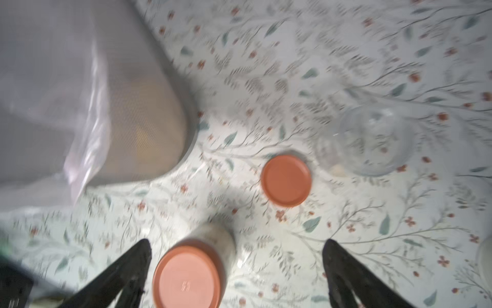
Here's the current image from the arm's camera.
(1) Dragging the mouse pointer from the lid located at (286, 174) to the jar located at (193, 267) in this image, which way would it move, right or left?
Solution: left
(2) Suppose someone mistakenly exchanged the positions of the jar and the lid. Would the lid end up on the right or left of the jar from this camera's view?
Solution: left
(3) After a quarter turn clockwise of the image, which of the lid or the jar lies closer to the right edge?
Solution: the lid
